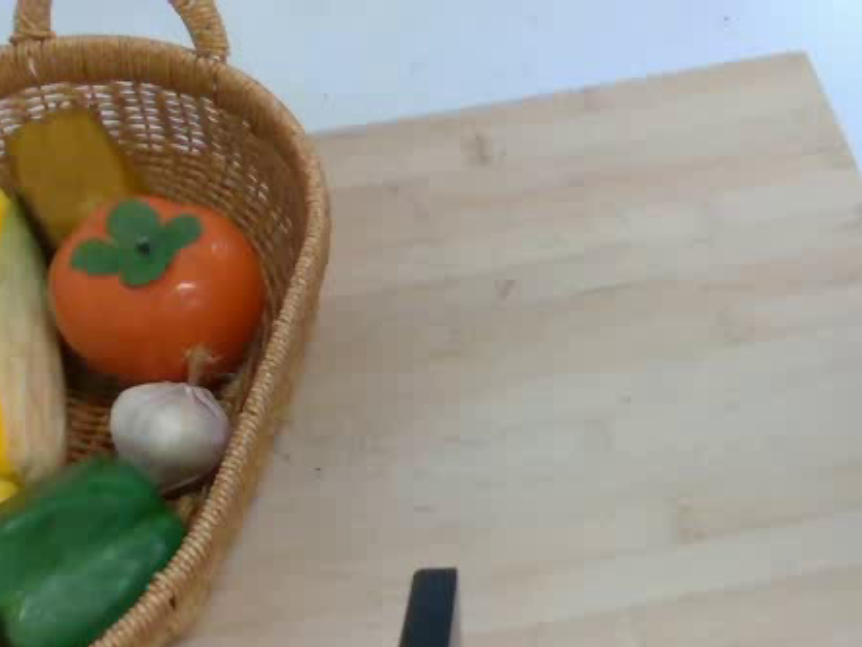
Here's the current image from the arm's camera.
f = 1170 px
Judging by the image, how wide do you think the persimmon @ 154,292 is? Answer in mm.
Close to 89 millimeters.
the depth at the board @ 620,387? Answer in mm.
547 millimeters.
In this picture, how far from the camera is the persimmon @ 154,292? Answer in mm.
Around 497 millimeters.
